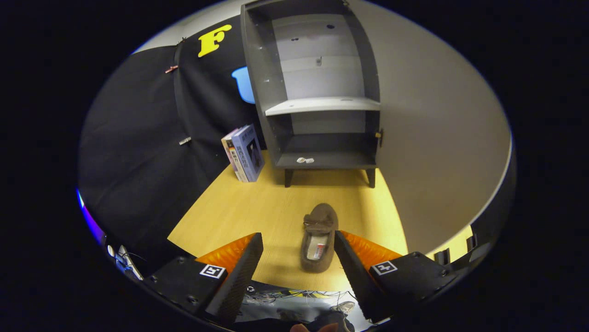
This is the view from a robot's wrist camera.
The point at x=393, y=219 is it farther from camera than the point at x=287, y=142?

Nope

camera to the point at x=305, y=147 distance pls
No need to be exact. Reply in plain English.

Close to 59 cm.

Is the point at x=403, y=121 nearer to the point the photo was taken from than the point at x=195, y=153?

Yep

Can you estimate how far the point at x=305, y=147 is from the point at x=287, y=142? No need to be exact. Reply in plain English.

That's roughly 9 cm.

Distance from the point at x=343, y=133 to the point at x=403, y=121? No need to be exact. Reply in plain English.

I'd say 45 cm.

